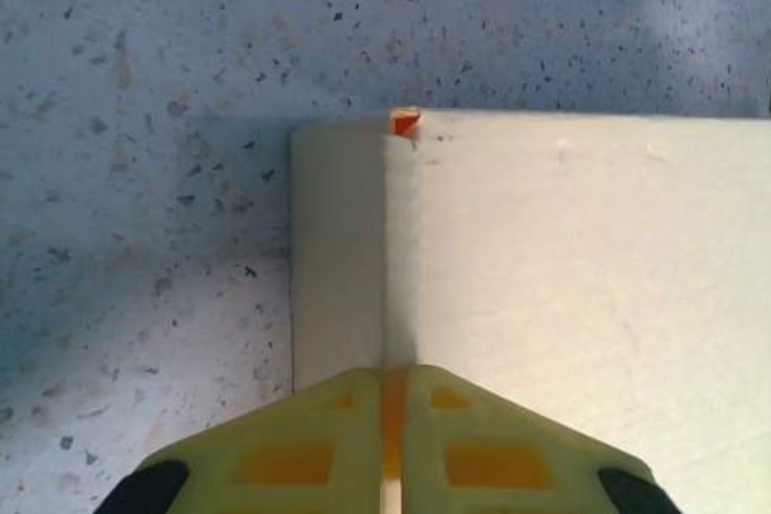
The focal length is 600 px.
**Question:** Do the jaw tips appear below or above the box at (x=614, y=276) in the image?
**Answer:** Below.

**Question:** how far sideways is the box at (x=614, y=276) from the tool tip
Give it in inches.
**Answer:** Right 1.6 in.

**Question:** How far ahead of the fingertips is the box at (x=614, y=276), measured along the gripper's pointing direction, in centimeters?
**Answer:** ~2.5 cm.

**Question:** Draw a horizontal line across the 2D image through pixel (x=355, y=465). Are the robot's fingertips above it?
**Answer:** Yes.

